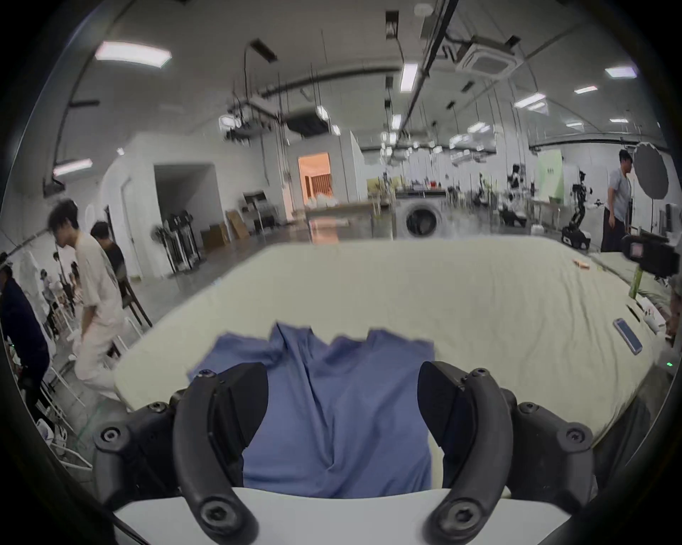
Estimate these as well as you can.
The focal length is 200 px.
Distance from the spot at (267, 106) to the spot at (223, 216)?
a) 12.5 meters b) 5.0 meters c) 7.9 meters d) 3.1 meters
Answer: d
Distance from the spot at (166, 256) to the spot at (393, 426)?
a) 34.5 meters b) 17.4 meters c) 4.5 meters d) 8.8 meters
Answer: c
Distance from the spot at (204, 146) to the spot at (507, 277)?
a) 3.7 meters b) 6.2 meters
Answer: b
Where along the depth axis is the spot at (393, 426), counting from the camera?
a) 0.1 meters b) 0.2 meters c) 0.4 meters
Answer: b
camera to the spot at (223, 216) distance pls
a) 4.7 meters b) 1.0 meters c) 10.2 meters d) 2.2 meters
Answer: a
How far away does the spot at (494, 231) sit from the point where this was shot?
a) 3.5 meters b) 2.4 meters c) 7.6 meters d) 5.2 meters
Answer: a
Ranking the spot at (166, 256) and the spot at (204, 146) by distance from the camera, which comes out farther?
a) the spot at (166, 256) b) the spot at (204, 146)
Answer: b
